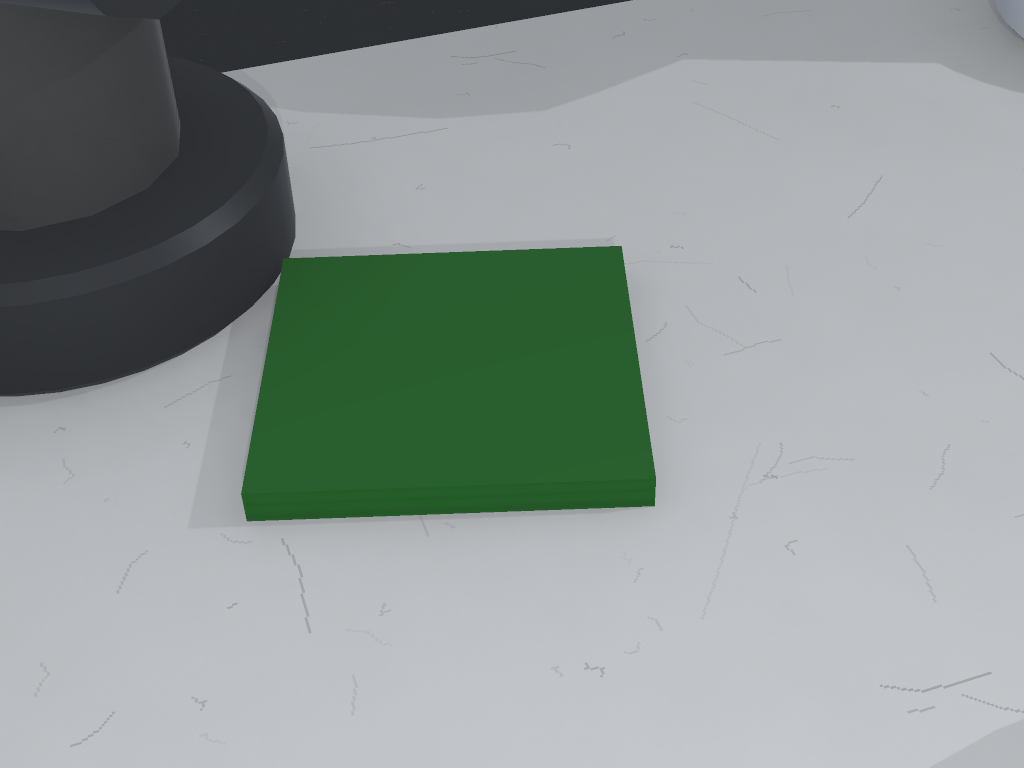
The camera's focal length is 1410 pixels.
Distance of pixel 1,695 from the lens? 28.9 centimetres
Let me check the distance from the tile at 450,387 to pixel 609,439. 4.3 centimetres
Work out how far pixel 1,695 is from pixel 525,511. 11.9 centimetres
